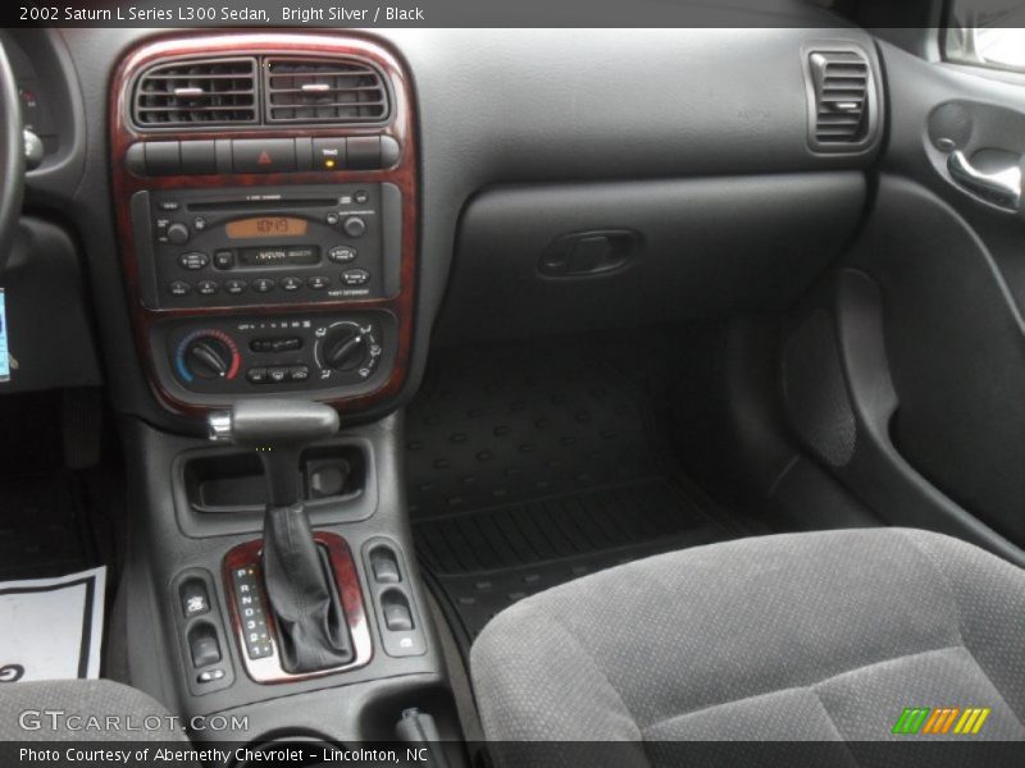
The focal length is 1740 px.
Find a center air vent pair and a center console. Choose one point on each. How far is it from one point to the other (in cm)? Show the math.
Center air vent pair: pixel (258, 92), depth ≈ 124.2 cm
Center console: pixel (259, 334), depth ≈ 132.3 cm
Difference across the image ≈ 17.1 cm
Depth difference = 132.3 − 124.2 = 8.1 cm
Straight-line distance = √(difference across the image² + depth difference²) = √(17.1² + 8.1²) = 18.9 cm
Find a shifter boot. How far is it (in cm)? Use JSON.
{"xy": [303, 595], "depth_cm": 129.5}
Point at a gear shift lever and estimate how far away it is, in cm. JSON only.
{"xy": [291, 530], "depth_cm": 129.1}
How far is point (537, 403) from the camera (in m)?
1.734
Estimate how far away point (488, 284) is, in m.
1.449
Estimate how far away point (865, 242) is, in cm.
152.7
